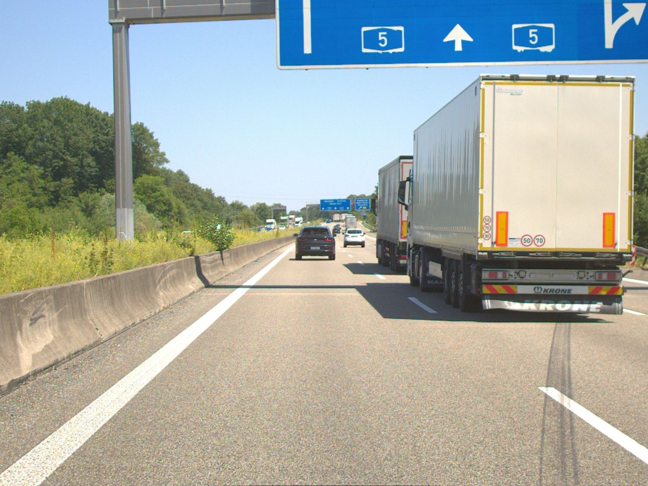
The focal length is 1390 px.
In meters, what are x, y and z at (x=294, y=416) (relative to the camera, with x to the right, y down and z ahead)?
(-0.24, 1.42, 11.41)

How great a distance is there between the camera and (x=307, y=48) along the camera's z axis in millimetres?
34558

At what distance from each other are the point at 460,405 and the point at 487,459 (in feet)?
9.14

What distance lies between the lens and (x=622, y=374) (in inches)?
580

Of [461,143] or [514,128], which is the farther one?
[461,143]

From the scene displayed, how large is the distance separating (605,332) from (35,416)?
11.5 metres

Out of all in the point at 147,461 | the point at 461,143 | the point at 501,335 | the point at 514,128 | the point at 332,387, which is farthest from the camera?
the point at 461,143

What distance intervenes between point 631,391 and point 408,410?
2.66 m

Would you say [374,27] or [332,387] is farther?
[374,27]

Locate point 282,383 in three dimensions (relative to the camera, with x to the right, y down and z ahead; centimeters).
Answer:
(-41, 138, 1371)

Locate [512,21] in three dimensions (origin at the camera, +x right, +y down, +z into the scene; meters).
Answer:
(4.69, -5.48, 34.49)

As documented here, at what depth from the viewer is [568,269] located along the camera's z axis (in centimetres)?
2512

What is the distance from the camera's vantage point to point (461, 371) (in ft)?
48.8

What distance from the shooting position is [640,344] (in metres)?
18.8

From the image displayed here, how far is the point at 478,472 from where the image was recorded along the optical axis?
8.72m

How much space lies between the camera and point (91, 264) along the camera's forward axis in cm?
2065

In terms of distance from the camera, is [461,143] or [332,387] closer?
[332,387]

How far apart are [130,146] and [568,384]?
74.5 feet

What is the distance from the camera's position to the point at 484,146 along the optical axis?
23.7 m

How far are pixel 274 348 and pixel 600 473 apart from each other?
29.9 ft

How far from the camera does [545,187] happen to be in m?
21.4

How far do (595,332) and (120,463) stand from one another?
1284cm

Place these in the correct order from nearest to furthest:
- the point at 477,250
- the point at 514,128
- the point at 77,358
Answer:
the point at 77,358 → the point at 514,128 → the point at 477,250
